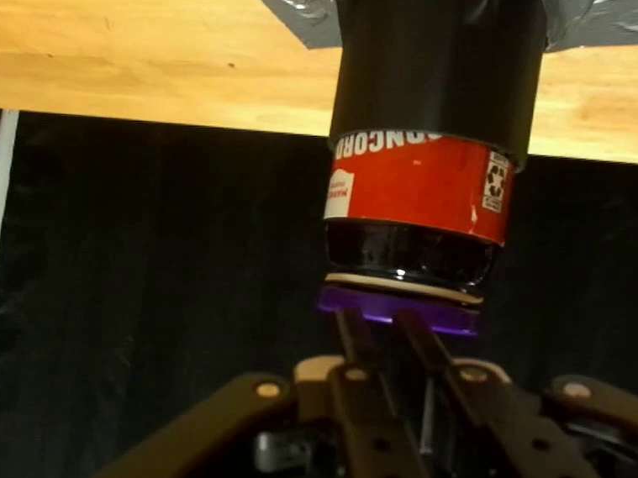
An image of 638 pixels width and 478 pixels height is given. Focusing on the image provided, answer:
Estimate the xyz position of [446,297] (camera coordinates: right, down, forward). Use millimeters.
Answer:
(47, 22, 233)

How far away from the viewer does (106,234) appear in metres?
0.873

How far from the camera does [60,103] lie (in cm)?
56.0

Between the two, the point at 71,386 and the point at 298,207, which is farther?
the point at 71,386

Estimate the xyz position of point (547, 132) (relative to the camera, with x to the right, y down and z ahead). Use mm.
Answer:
(151, -71, 429)

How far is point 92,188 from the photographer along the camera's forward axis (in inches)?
34.93

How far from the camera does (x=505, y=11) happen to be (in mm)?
232

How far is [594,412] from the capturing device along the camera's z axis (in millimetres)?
117

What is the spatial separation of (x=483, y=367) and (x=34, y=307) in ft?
2.911

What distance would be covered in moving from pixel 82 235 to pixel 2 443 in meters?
0.340

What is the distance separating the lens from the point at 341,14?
0.261 metres

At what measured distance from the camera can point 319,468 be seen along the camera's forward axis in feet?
0.400

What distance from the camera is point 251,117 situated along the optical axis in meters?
0.503

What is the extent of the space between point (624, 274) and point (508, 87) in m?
0.554

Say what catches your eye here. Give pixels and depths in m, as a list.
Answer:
- elastic [402,285]: 0.229 m
- black cup-like holder [435,59]: 0.227 m

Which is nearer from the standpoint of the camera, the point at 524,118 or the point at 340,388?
the point at 340,388

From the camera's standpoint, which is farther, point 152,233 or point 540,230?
point 152,233

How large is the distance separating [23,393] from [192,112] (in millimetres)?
597
